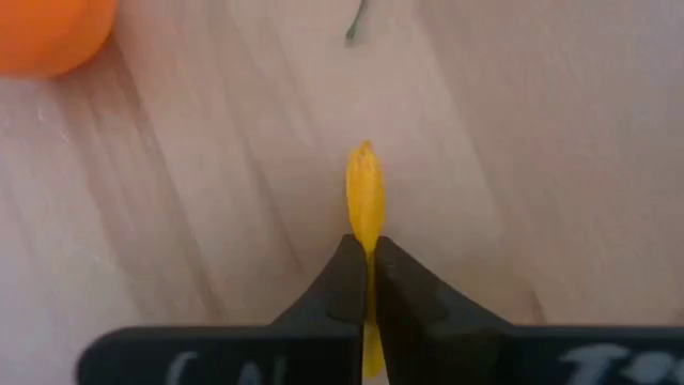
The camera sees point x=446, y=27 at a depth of 5 inches.
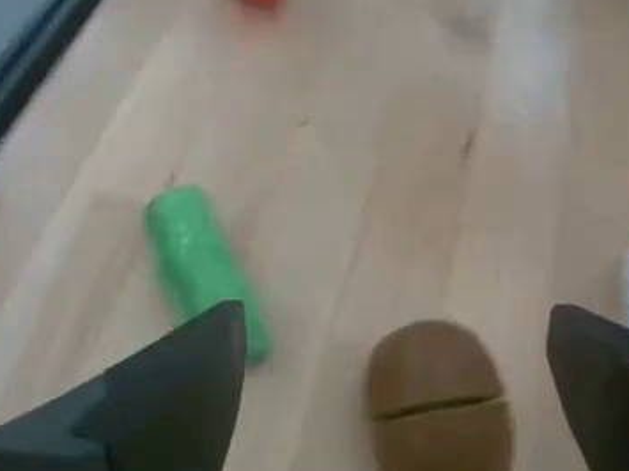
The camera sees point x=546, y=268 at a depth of 10 inches.
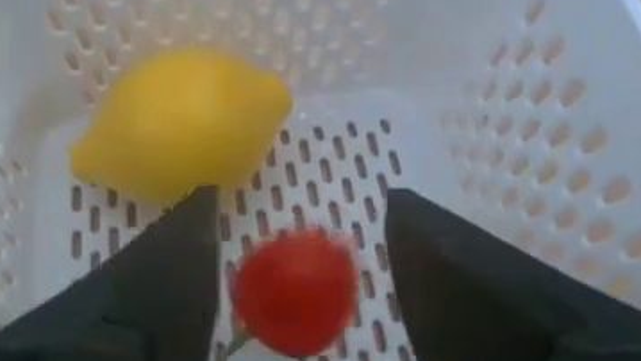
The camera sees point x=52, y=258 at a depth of 6 inches.
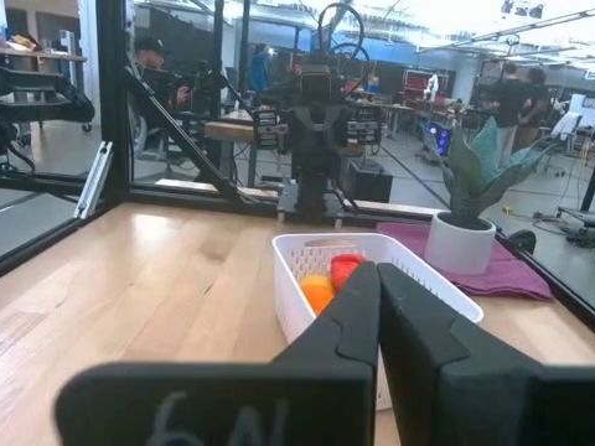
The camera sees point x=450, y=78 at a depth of 172 inches.
